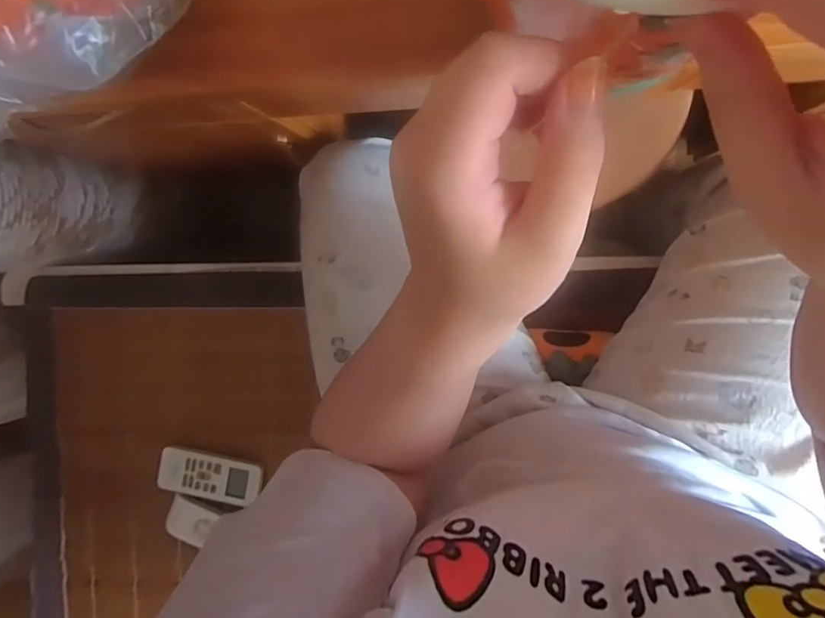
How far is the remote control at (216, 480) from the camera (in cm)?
68.3
